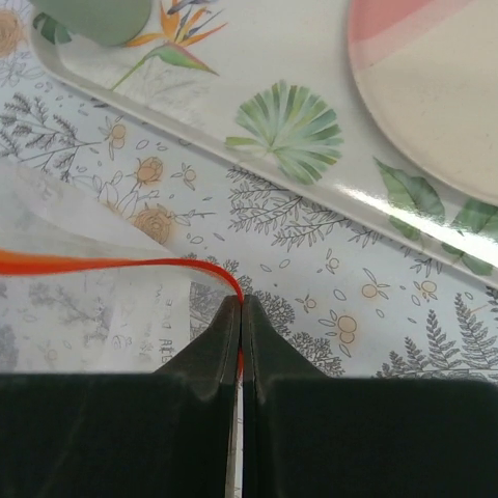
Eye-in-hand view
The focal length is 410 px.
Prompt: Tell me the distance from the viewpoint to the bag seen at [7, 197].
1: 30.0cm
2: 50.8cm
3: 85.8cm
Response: 1

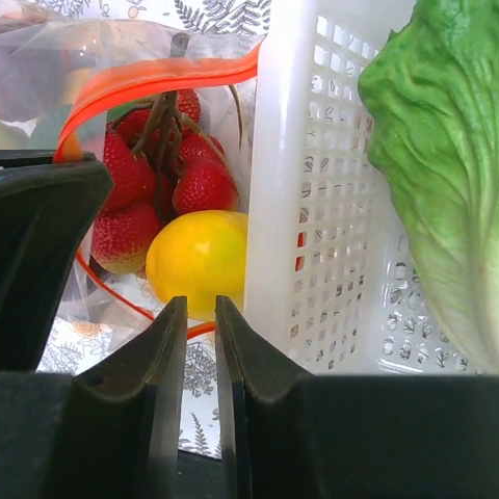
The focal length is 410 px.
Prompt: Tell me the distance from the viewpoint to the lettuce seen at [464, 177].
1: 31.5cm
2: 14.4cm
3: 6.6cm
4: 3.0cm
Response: 2

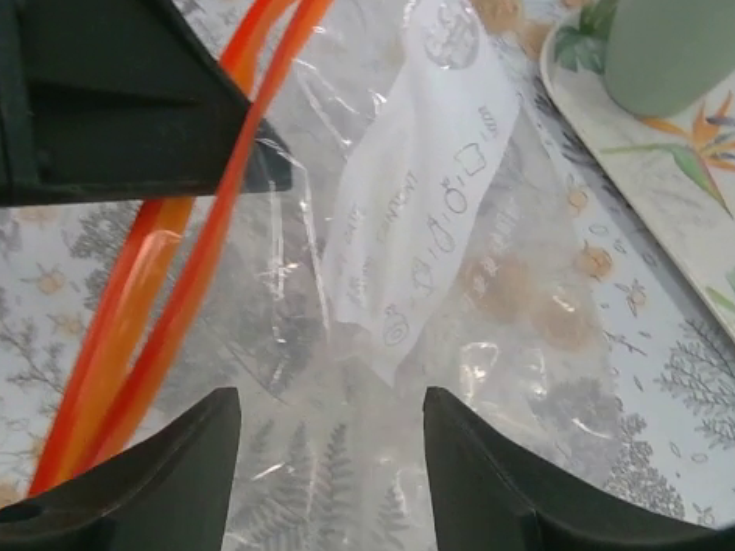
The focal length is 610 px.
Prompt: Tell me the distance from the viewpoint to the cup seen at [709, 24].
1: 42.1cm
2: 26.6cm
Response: 2

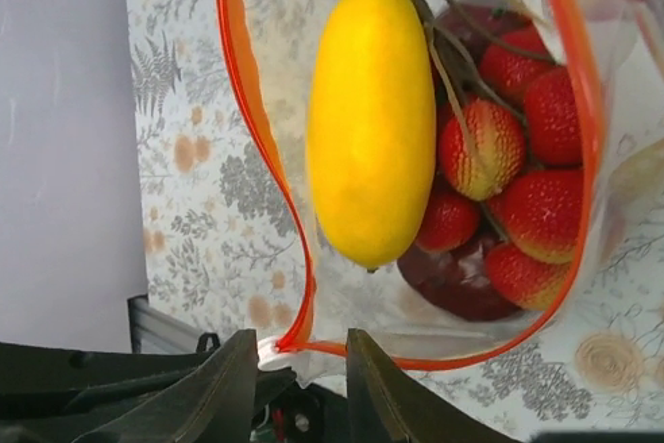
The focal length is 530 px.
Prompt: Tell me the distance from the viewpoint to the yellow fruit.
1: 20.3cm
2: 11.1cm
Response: 1

